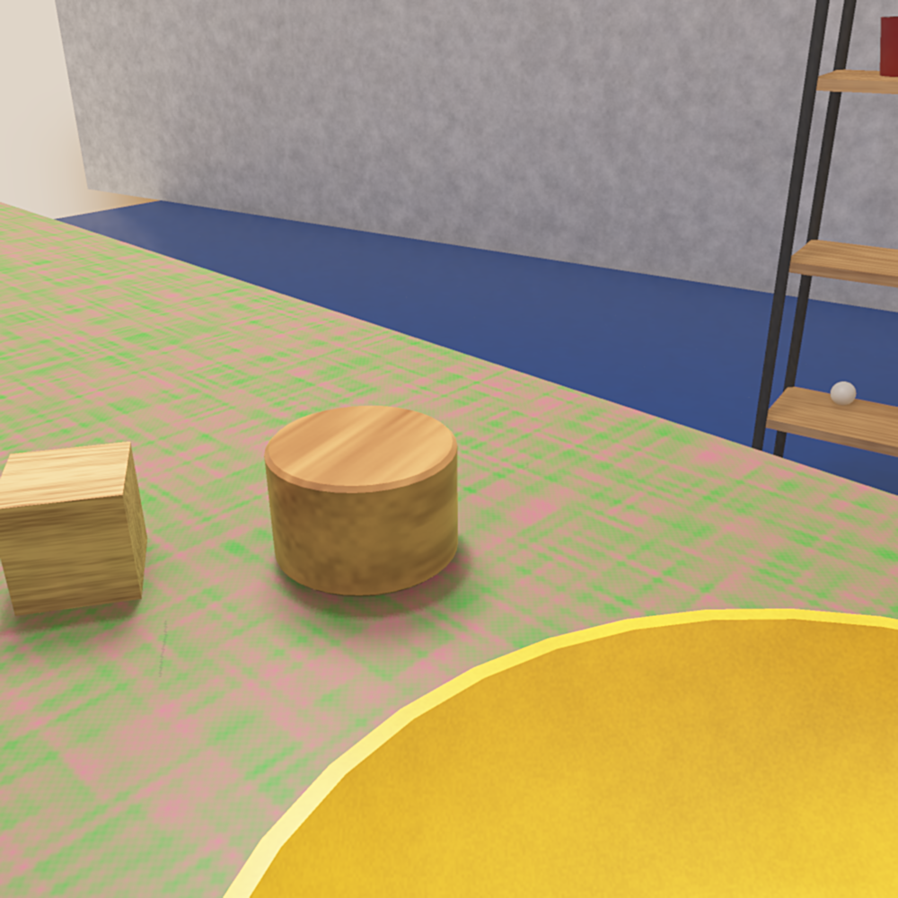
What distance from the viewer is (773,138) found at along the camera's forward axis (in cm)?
315.5

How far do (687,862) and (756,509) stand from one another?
14.9 centimetres

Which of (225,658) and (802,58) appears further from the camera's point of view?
(802,58)

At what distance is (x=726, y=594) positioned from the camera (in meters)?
0.248

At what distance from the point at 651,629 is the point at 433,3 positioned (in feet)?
12.774

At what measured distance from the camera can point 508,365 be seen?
2.753 m

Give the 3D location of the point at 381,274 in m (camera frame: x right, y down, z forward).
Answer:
(-0.258, -0.664, 3.619)

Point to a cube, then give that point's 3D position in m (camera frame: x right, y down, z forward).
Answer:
(72, 528), at (-0.093, 0.020, 0.236)

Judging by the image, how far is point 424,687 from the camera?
0.710 ft

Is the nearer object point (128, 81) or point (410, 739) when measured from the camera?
point (410, 739)

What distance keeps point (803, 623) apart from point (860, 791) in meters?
0.029

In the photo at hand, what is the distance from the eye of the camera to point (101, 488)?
0.238m

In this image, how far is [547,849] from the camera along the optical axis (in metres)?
0.152

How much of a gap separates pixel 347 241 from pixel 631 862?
13.370 ft

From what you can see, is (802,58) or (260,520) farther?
(802,58)

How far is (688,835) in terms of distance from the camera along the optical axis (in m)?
0.159

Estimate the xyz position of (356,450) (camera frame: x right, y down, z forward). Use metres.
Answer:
(-0.024, 0.000, 0.252)

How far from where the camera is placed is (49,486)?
0.239m
